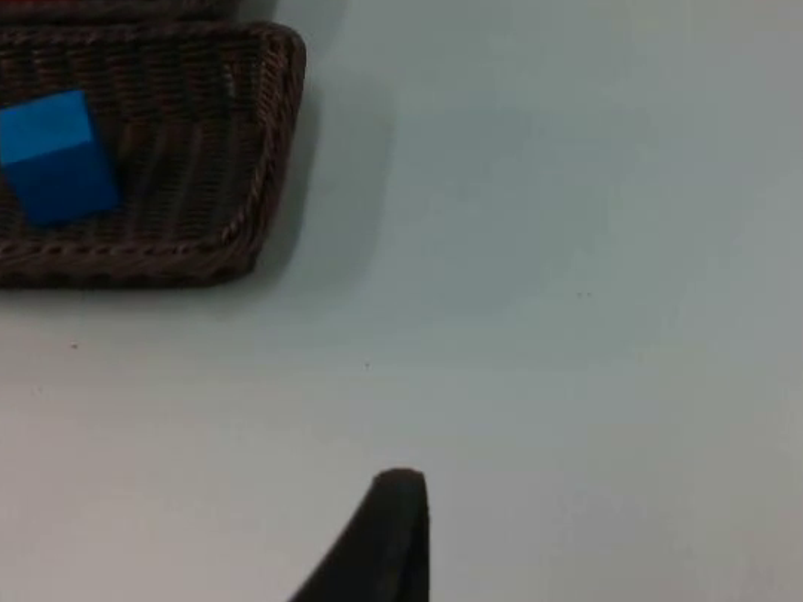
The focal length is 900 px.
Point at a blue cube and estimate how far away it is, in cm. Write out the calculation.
Position in the image: (54, 161)
Endpoints: (37, 100), (71, 219)
Span in pixels = sqrt((71 - 37)^2 + (219 - 100)^2) = 124 px
Actual span ≈ 6.9 cm
Distance = focal length * actual span / span in pixels = 900 * 6.9 / 124 = 50.1 cm
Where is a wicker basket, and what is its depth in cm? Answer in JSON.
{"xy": [195, 101], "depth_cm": 57.7}
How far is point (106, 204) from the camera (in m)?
0.53
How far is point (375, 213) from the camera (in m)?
0.54
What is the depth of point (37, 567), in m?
0.41
